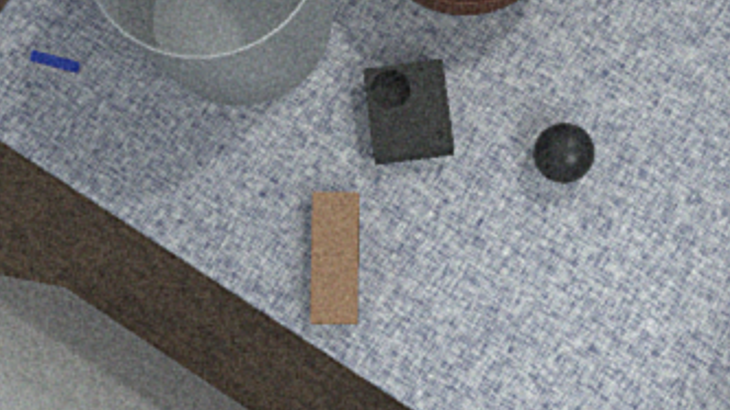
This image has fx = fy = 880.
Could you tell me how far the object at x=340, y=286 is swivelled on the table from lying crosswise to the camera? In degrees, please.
~90°
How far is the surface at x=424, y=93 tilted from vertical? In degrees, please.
~90°
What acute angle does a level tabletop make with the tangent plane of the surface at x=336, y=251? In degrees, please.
~0°
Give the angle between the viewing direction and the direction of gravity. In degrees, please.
~10°
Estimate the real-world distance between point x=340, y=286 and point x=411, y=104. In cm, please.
~23.0cm
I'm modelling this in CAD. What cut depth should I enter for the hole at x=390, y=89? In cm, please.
~2.7cm
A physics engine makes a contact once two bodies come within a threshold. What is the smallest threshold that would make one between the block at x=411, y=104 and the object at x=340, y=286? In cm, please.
~4.2cm
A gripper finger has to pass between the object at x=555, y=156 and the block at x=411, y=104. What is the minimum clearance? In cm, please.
~9.2cm
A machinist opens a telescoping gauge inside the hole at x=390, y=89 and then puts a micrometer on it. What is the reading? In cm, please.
~4.8cm
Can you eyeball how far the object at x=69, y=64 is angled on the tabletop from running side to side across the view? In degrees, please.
~16°
